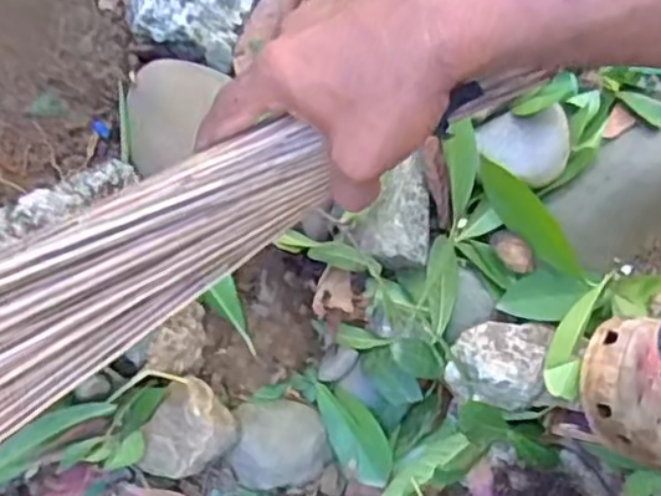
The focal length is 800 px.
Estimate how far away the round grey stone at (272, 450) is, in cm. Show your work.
Edge pixels: (227, 457), (330, 456)
Actual size ≈ 7.6 cm
Apparent size = sqrt((330 - 227)^2 + (457 - 456)^2) = 103 px
Distance = focal length * actual size / apparent size = 800 * 7.6 / 103 = 59.0 cm
